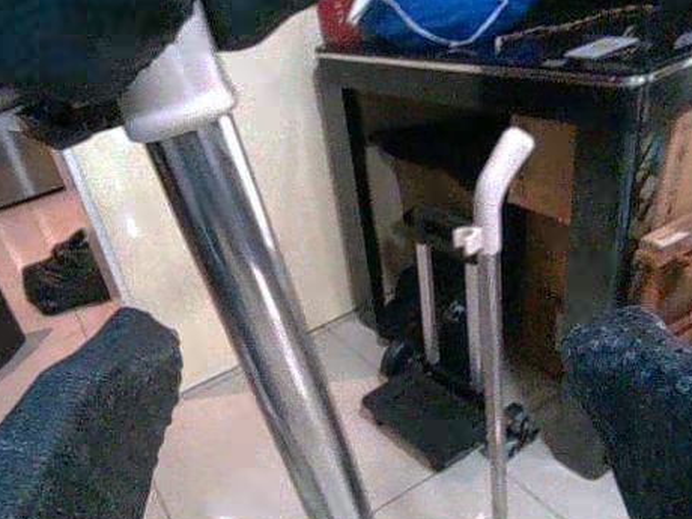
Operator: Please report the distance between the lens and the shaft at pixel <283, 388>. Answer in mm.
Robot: 153 mm
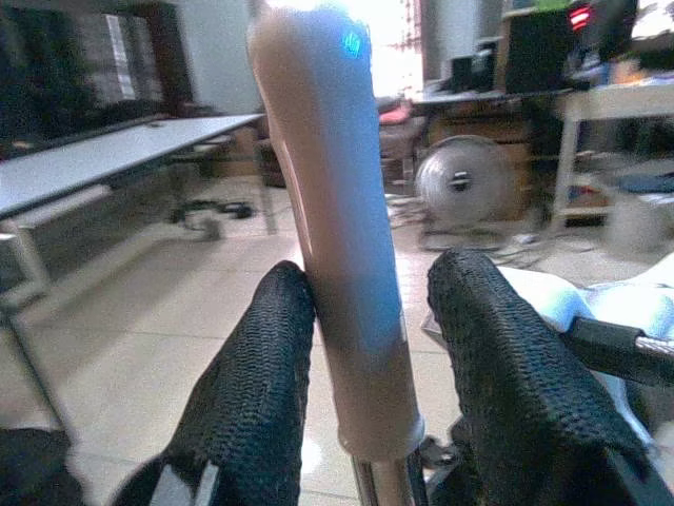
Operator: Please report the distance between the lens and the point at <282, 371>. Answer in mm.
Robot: 64 mm
